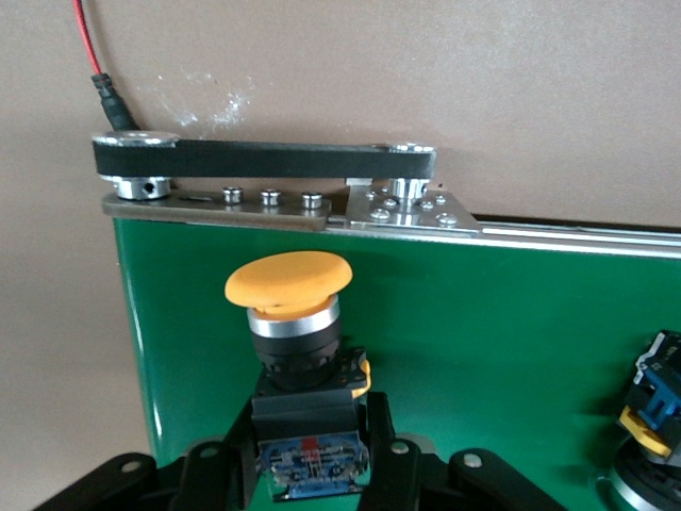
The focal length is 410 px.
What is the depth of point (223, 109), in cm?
19.5
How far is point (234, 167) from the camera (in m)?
0.15
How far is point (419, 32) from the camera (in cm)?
18.0
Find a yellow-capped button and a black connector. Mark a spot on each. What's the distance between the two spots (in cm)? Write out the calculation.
Yellow-capped button: pixel (287, 286), depth ≈ 12.7 cm
Black connector: pixel (119, 116), depth ≈ 19.2 cm
Difference across the image ≈ 11.6 cm
Depth difference = 19.2 − 12.7 = 6.5 cm
Total distance = √(difference across the image² + depth difference²) = √(11.6² + 6.5²) = 13.3 cm
